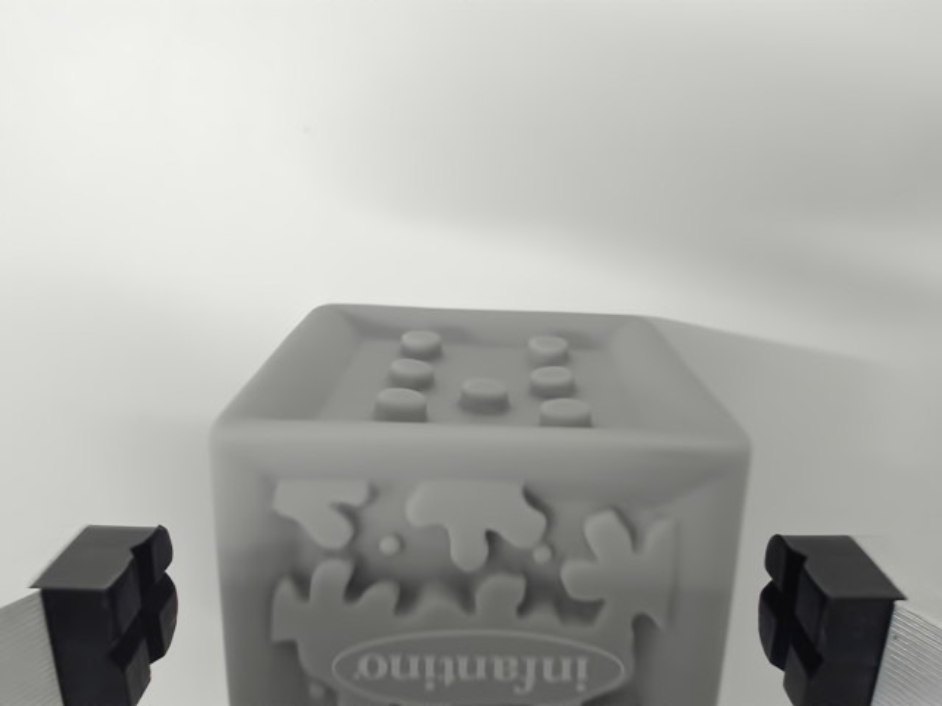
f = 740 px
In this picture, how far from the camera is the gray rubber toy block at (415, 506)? 77 mm
